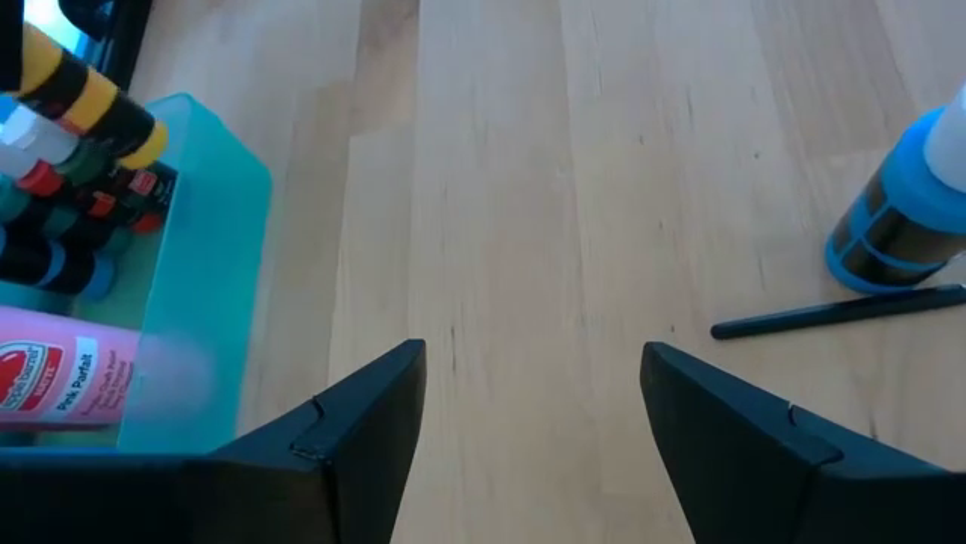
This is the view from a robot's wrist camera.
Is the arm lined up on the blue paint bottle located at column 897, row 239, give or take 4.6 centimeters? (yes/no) no
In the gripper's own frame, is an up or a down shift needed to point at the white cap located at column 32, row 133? up
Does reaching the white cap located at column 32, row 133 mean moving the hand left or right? left
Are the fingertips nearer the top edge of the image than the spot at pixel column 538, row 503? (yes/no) yes
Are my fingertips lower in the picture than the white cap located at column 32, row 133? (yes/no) yes
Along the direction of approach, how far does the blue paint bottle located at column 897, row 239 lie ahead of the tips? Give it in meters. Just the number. 0.045
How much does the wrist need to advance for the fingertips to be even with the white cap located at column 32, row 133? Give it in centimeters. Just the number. 18.0
